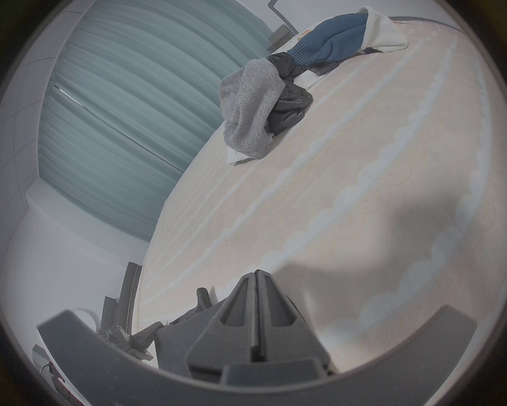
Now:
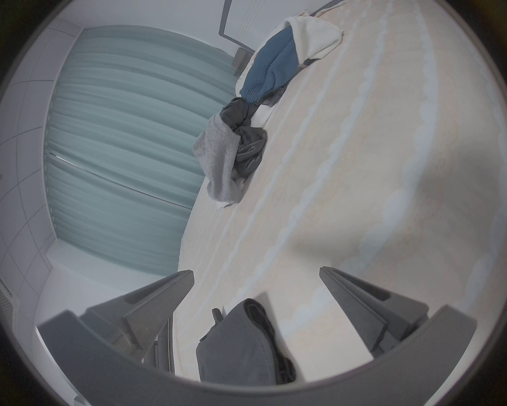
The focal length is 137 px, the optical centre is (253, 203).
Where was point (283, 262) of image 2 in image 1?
[348, 231]
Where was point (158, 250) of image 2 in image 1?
[138, 209]
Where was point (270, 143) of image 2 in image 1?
[317, 104]
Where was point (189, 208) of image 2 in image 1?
[180, 172]
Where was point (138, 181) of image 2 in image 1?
[135, 131]
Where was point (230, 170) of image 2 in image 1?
[266, 113]
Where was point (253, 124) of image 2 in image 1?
[296, 83]
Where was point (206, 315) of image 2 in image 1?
[182, 292]
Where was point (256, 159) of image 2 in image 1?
[297, 114]
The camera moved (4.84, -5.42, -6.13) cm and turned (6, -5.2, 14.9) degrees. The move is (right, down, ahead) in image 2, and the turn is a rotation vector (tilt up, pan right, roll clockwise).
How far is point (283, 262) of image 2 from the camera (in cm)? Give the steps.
Match in image 1: (348, 231)
Lens distortion: too large to triangulate
Estimated depth ≈ 14.0 cm
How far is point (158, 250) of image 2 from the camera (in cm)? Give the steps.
Match in image 1: (138, 209)
Lens distortion: too large to triangulate
Estimated depth ≈ 174.7 cm
